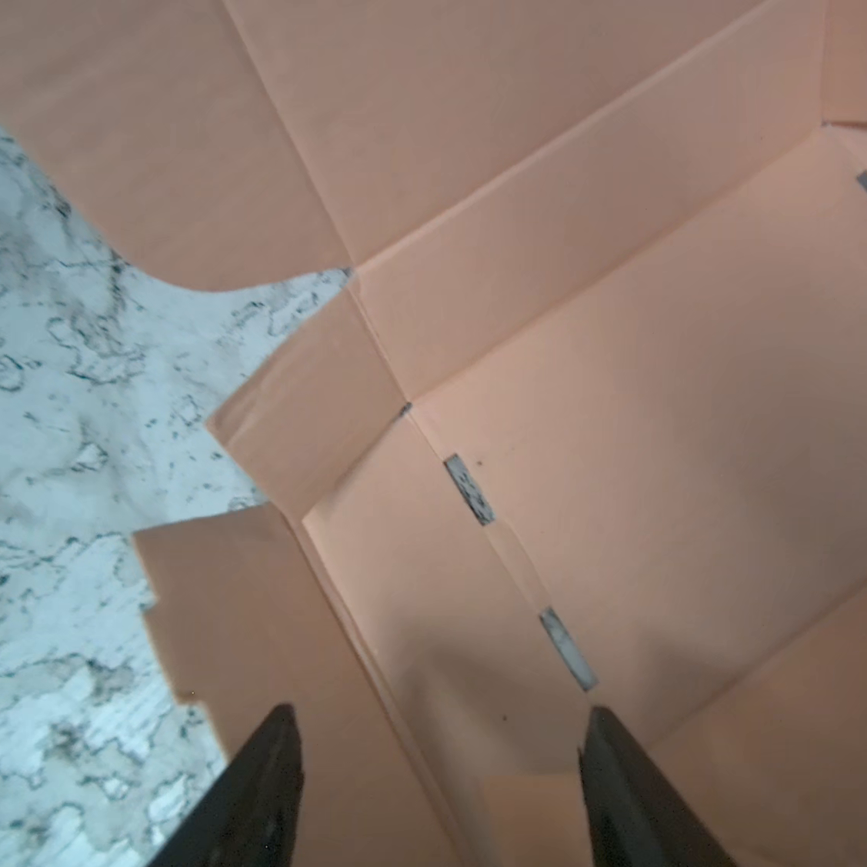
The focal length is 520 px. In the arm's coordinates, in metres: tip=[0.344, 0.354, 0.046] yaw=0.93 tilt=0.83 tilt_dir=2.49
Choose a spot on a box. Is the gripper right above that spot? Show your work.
Box: pixel (704, 440)
Spot straight below the gripper: (448, 722)
Offset right in the image: about 0.071 m
Offset up in the image: about 0.067 m
Image right, in the arm's axes = (cos(yaw), sin(yaw)) = (cos(0.93), sin(0.93)) = (0.598, 0.802)
Image up, in the arm's axes = (-sin(yaw), cos(yaw)) = (-0.802, 0.598)
Move = offset right * image right + offset up * image up = 0.071 * (0.598, 0.802) + 0.067 * (-0.802, 0.598) = (-0.011, 0.097) m
Goal = tip + move = (0.344, 0.354) + (-0.011, 0.097) = (0.333, 0.451) m
Length of the move = sqrt((-0.011)^2 + 0.097^2) = 0.098 m
Lined up (within 0.02 m)? 0.098 >= 0.02, so no
